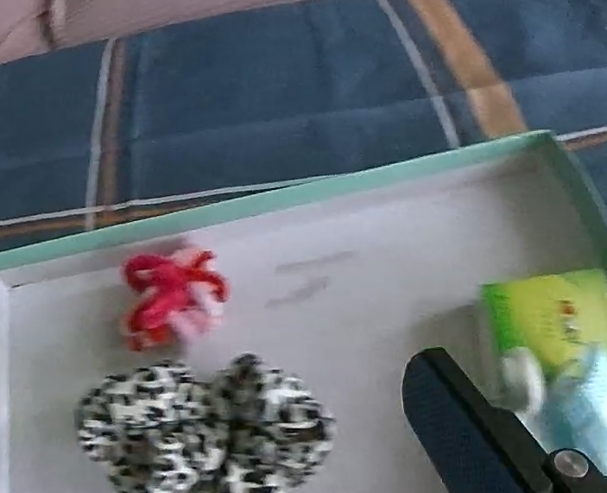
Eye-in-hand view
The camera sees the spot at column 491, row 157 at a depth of 250 millimetres.
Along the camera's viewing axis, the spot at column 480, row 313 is 214 millimetres out.
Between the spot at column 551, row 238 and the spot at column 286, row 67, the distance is 184 millimetres.
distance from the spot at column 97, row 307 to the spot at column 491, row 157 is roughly 205 millimetres
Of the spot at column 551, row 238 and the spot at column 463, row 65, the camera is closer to the spot at column 551, row 238.
